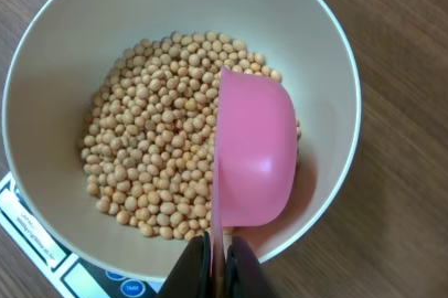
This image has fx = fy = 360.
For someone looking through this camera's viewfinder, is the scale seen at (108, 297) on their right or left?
left

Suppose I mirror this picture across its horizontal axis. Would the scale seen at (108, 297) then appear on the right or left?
left

